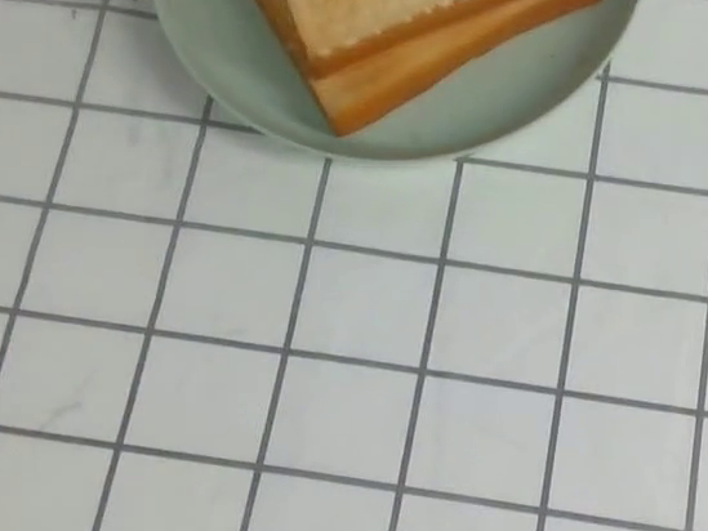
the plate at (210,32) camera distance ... 44.7 centimeters.
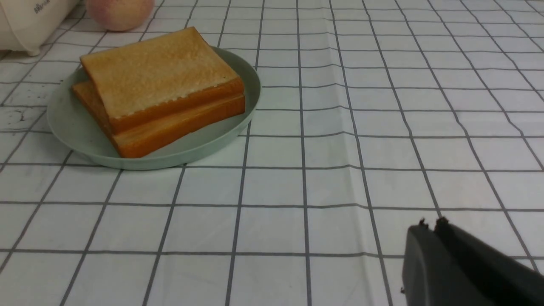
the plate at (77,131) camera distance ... 33.7 centimeters.
